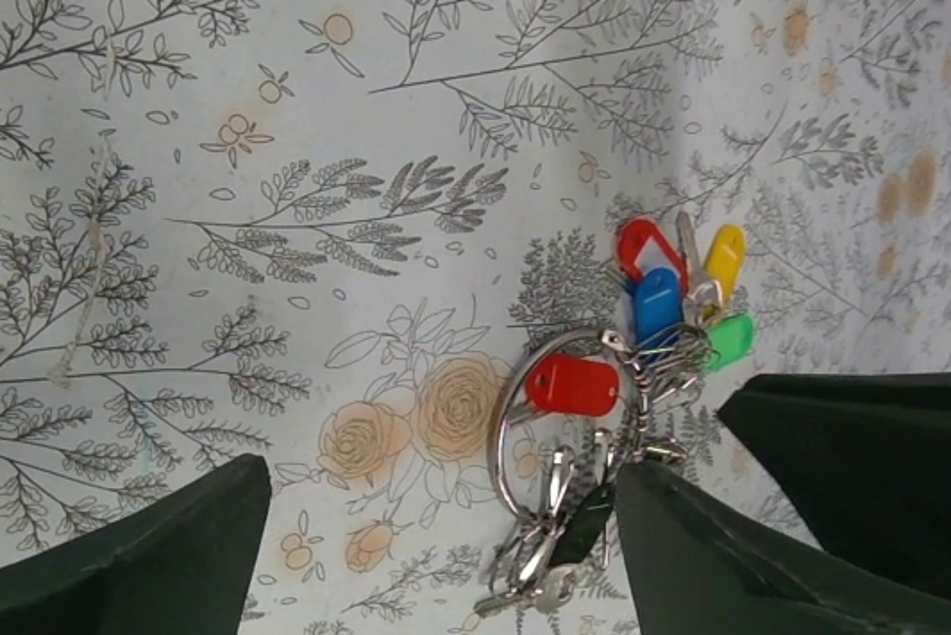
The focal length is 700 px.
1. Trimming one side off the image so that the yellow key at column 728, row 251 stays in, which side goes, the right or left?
left
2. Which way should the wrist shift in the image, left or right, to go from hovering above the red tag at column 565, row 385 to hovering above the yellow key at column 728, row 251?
right
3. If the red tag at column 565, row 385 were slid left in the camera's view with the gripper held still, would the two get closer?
yes
